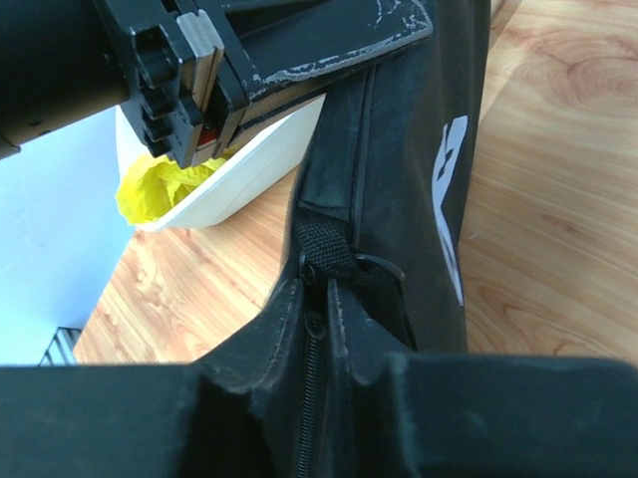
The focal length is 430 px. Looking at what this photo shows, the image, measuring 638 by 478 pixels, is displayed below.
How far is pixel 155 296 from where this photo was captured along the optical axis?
0.533m

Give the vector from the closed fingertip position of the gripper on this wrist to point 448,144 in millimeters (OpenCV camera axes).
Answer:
(71, -64, 61)

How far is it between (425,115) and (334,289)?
3.05 inches

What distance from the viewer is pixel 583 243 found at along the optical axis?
0.278 m

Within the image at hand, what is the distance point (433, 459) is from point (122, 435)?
0.023 meters

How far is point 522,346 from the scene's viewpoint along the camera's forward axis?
0.284 metres

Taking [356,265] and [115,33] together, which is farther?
[356,265]

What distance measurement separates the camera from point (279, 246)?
432mm

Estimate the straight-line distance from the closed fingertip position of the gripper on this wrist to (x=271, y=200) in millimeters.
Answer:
313

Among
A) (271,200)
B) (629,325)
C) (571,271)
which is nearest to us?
(629,325)

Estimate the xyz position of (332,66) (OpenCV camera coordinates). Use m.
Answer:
(0.004, -0.051, 0.125)

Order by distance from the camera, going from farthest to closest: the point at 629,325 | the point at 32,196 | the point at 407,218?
the point at 32,196
the point at 629,325
the point at 407,218

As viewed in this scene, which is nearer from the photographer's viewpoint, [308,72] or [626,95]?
[308,72]

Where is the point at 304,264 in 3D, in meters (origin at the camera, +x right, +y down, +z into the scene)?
(-0.005, 0.008, 0.136)

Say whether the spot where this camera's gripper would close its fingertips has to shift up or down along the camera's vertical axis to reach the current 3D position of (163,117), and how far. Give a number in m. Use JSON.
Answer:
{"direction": "up", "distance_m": 0.052}

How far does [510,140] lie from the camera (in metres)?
0.322

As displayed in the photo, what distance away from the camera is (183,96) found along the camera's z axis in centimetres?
10.2

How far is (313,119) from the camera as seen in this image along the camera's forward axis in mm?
370

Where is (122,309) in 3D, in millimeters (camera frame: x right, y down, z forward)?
(-264, 94, 568)

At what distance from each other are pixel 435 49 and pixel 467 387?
15.4cm

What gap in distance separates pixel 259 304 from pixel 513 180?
257mm

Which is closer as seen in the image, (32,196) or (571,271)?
(571,271)

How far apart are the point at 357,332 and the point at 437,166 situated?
0.119 meters

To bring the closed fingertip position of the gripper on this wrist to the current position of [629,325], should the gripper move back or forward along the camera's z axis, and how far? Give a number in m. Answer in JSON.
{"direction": "forward", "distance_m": 0.105}

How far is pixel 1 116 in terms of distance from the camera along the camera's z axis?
0.322 ft

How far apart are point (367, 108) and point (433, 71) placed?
1.46 inches

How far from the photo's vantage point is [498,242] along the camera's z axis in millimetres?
310
